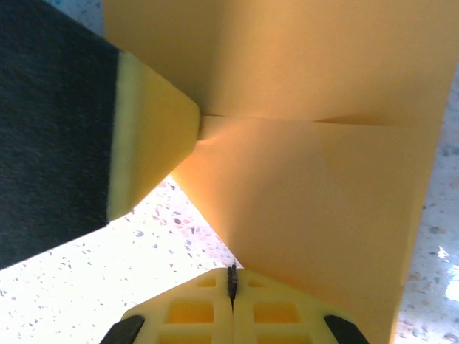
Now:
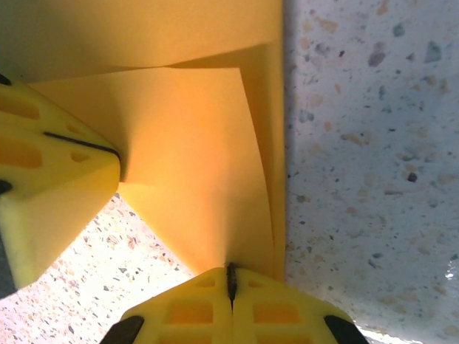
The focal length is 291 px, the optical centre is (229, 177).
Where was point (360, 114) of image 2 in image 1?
out of view
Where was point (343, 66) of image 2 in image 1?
out of view
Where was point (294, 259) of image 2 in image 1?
[417, 289]
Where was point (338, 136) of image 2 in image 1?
out of view
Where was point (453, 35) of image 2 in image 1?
out of view
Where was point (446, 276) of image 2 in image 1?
out of view
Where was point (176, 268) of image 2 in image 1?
hidden
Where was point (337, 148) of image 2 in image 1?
out of view
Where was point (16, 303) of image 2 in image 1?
[73, 325]
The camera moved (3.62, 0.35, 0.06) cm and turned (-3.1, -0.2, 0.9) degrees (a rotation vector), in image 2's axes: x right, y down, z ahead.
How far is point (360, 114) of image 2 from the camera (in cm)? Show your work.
Match in image 1: out of view, so can't triangulate
Depth ~ 6.4 cm
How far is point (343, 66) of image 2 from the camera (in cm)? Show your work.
Match in image 1: out of view, so can't triangulate
Depth ~ 6.2 cm
